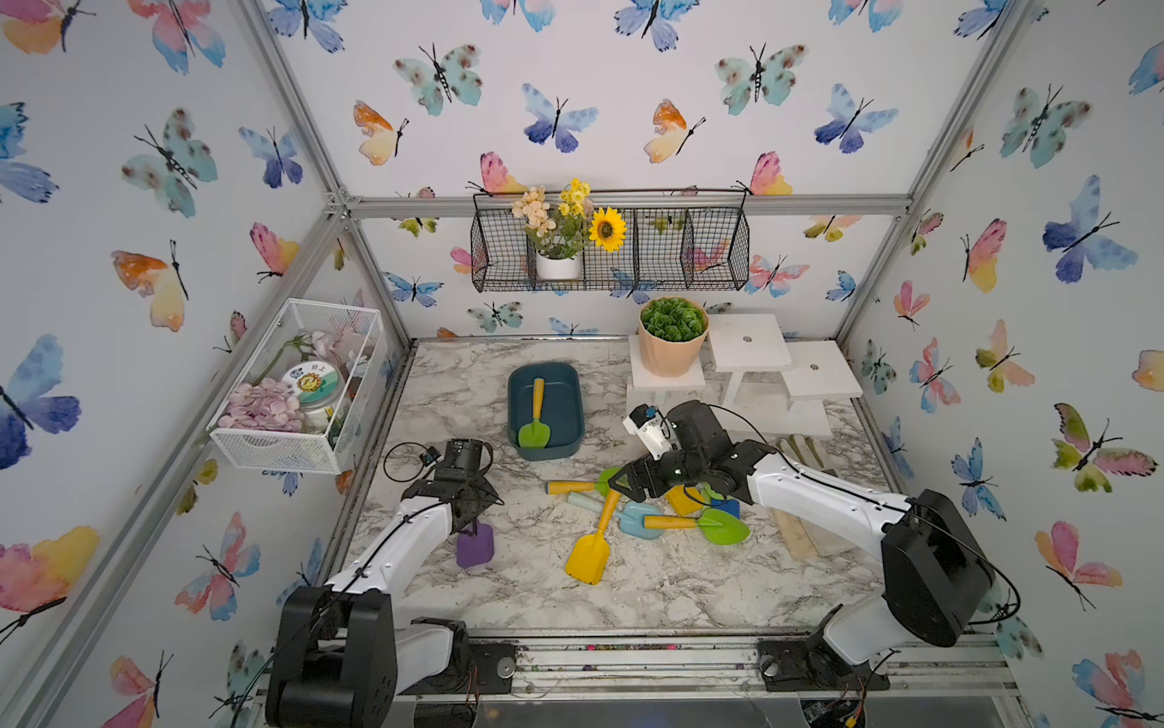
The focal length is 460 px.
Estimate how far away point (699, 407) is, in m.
0.677
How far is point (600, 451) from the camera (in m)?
1.021
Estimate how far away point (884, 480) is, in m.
0.976
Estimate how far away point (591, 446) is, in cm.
102.8
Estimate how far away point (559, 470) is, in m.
0.989
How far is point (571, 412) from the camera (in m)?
1.074
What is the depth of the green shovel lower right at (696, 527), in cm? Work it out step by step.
Actual size ≈ 20.8 cm
Endpoints: (644, 527), (747, 527)
Size in pixels = 747 - 644 = 103 px
Distance = focal length × actual size / size in pixels = 460 × 20.8 / 103 = 92.9 cm
